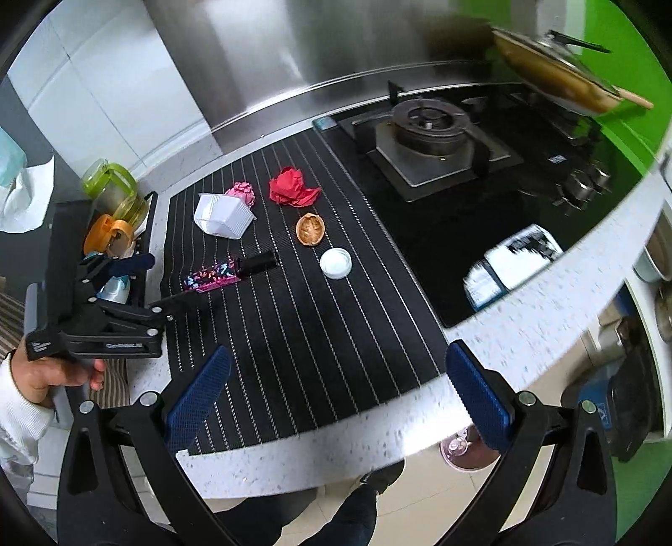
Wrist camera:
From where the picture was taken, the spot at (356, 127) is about 297 millimetres away.
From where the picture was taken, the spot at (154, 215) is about 399 millimetres away.
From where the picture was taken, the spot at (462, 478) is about 680 millimetres away.
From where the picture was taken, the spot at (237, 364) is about 244 millimetres away.
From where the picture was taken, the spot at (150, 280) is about 322 millimetres away.
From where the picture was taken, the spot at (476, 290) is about 230 millimetres away.
